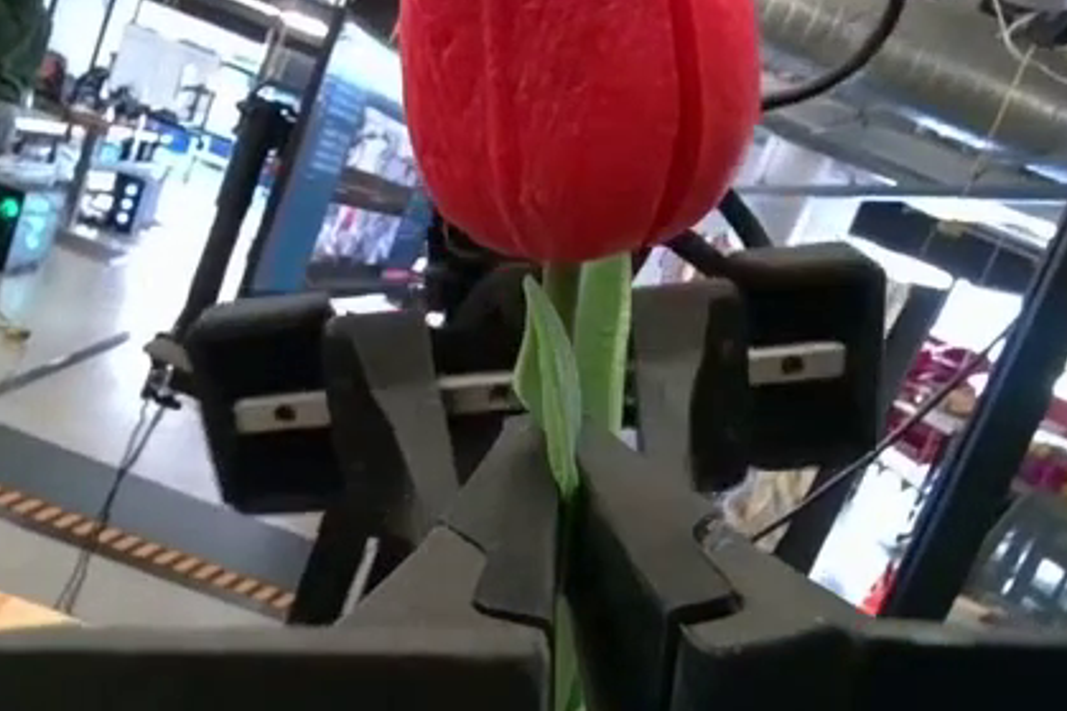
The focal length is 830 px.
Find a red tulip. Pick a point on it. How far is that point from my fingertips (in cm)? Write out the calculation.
Where the fingertips would meet: at (551, 471), depth ≈ 11.0 cm
Red tulip: at (579, 21), depth ≈ 8.5 cm
Ahead = object depth - fingertip depth = 8.5 - 11.0 = -2.5 cm
Right of the fingertips ≈ 0.1 cm
Down from the fingertips ≈ -5.1 cm
Total distance = sqrt(ahead^2 + right^2 + down^2) = sqrt((-2.5)^2 + 0.1^2 + (-5.1)^2) = 5.7 cm
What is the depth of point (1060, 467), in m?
3.514
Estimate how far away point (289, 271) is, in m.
1.223
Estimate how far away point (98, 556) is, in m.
2.341
